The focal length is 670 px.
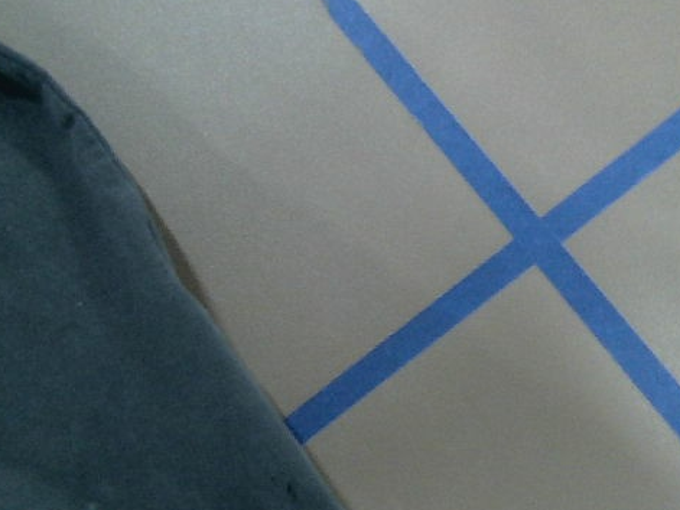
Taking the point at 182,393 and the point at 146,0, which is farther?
the point at 146,0

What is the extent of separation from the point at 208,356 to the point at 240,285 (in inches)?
1.01

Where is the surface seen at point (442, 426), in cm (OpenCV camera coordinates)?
(3.2, 5.3, 20.6)

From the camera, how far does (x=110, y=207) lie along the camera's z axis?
222 mm

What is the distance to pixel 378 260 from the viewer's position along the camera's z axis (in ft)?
0.707

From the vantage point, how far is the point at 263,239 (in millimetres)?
221

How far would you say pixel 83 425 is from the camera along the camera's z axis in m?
0.211

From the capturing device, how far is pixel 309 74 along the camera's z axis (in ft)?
0.744

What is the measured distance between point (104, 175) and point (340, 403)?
0.359 ft

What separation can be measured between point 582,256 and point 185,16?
0.513 ft

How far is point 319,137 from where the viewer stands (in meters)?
0.223

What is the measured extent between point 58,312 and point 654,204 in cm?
19.3

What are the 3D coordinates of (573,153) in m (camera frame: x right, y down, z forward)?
(0.074, -0.032, 0.213)

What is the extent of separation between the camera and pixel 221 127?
0.748 ft

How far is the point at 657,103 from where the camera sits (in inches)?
8.34

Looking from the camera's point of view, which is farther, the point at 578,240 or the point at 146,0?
the point at 146,0

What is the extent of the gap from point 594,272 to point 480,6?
0.094 m

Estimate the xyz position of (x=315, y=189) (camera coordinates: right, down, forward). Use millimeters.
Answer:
(-8, -21, 221)

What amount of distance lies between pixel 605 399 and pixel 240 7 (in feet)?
0.576

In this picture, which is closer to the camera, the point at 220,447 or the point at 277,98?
the point at 220,447

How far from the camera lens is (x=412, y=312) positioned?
0.212 metres
